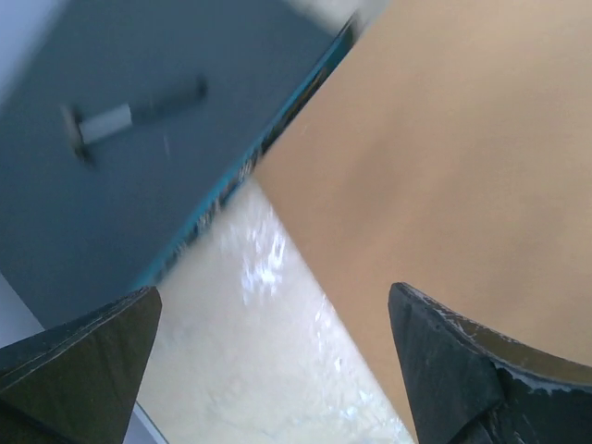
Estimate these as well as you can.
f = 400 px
**Question:** Estimate the distance from the camera to pixel [289, 353]. [mm] Just the number.
**Answer:** 406

**Question:** Looking at this photo, what's the depth of pixel [91, 39]? [mm] Just the number.
**Answer:** 427

**Question:** Which of pixel [559, 149] or pixel [246, 263] is the shorter distance from the camera?
**Answer:** pixel [559, 149]

**Question:** Estimate how far from the lens pixel [76, 87] is. [mm] Just the number.
**Answer:** 432

